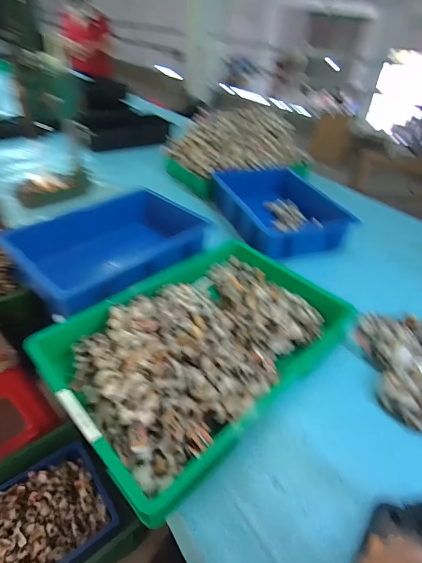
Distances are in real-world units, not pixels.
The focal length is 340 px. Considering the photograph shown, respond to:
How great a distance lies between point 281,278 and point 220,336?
303 mm

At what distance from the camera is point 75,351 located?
0.61 meters

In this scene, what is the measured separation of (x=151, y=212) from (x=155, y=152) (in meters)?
0.73

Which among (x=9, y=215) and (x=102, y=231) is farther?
(x=9, y=215)

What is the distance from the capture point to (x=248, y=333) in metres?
0.68

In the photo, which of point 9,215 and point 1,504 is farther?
point 9,215

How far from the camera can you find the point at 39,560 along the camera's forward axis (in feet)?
2.97

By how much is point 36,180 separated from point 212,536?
114.3cm

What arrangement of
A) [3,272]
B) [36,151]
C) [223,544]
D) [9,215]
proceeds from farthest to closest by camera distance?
[36,151]
[3,272]
[9,215]
[223,544]

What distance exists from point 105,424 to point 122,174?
3.445 ft

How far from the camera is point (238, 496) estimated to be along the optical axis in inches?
19.29

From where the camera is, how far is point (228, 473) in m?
0.51

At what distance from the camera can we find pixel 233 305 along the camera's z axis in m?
0.72

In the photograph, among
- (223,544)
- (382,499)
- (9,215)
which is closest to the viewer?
(223,544)

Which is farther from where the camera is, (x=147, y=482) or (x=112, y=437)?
(x=112, y=437)

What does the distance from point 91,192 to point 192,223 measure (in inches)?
19.23

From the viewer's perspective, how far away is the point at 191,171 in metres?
1.27

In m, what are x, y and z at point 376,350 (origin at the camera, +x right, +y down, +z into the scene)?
(0.344, 0.143, 0.695)

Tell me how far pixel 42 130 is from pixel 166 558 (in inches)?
65.09

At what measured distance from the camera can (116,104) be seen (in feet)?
6.59

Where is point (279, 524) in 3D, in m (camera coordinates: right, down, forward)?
(0.097, 0.345, 0.475)

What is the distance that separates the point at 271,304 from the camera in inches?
27.11

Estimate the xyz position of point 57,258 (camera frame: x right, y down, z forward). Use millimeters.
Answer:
(-396, -59, 865)
